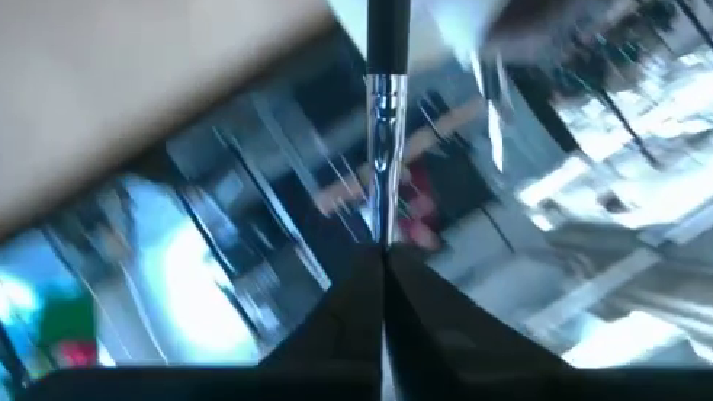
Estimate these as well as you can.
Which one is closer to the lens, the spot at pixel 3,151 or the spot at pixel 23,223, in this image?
The spot at pixel 3,151
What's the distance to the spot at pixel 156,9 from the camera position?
25.7cm
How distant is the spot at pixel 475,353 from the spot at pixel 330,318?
2.1cm
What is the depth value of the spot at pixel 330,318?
6.9cm
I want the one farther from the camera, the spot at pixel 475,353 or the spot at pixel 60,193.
The spot at pixel 60,193
